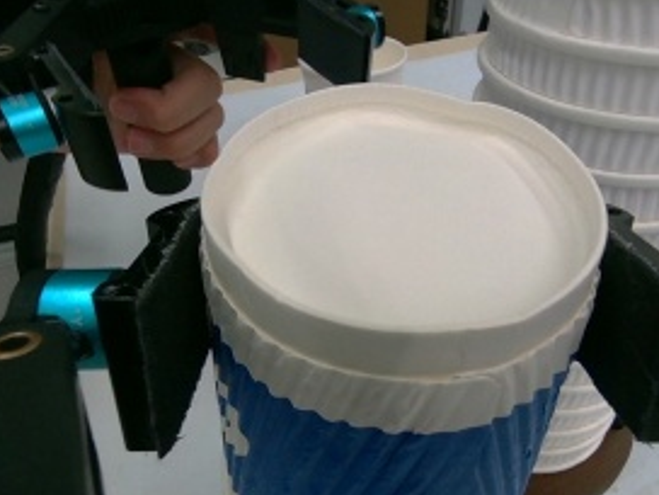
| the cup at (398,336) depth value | 6.1 centimetres. |
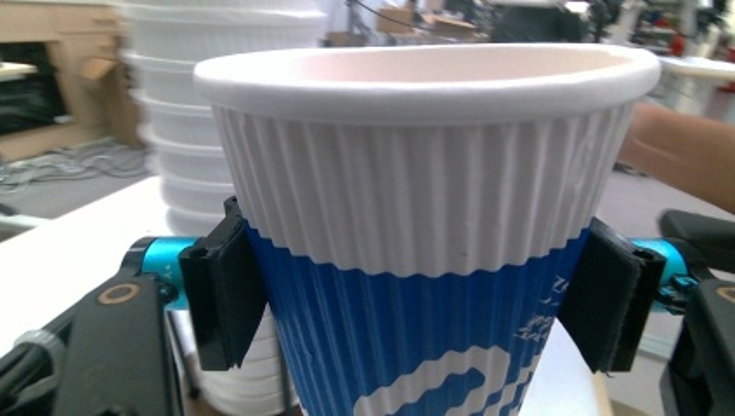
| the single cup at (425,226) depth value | 5.2 centimetres. |
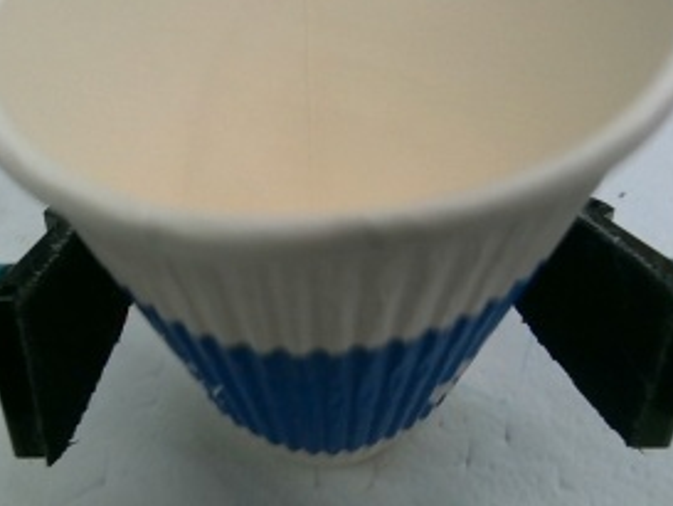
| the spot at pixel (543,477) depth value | 11.5 centimetres. |
